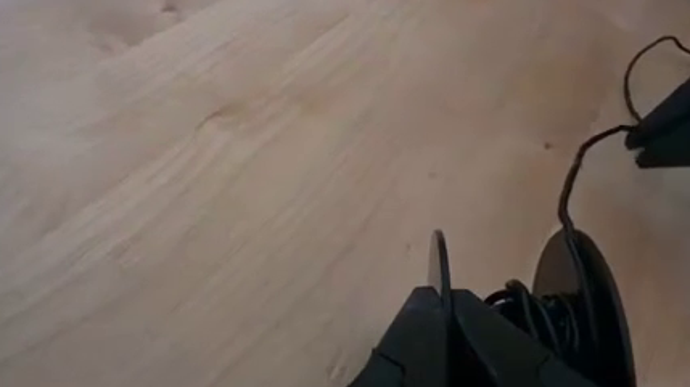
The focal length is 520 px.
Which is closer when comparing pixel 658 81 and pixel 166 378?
pixel 166 378

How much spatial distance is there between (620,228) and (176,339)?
180mm

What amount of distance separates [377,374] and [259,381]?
3.33 inches

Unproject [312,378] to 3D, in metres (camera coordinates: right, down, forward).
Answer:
(-0.009, 0.052, 0.146)

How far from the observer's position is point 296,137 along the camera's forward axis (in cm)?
20.2

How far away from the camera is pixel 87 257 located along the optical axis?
0.508 feet

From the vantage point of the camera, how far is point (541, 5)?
1.048ft

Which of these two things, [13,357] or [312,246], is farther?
[312,246]

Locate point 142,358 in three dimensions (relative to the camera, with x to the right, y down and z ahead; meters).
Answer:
(-0.053, 0.044, 0.140)

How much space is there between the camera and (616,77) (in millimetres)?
290

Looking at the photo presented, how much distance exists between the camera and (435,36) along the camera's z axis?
26.9 cm

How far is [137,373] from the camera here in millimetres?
138

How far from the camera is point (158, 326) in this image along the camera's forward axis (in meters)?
0.15

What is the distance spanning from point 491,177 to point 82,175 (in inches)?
5.84

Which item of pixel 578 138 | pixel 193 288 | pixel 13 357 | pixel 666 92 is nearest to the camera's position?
pixel 13 357

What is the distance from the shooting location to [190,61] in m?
0.21

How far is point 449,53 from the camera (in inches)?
10.31

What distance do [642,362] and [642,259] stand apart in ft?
0.16

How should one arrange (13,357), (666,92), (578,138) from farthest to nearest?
(666,92) → (578,138) → (13,357)

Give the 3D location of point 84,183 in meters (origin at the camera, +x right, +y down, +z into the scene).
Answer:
(-0.079, -0.003, 0.169)

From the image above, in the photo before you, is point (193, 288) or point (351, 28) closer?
point (193, 288)

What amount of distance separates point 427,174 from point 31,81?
142 mm

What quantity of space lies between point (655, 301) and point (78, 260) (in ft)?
0.67
